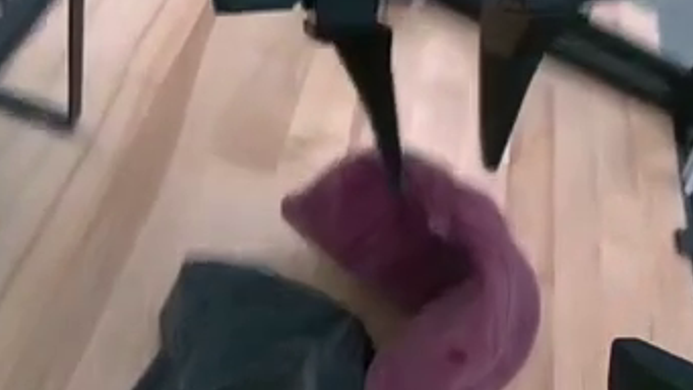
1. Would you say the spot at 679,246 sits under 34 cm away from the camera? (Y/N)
N
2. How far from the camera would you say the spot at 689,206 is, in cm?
It's 62.4 cm away.
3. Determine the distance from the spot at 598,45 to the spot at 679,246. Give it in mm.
240 mm or so.
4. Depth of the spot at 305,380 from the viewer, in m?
Maybe 0.095 m.
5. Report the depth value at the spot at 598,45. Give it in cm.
69.7 cm or so.
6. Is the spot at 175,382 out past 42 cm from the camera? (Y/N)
N
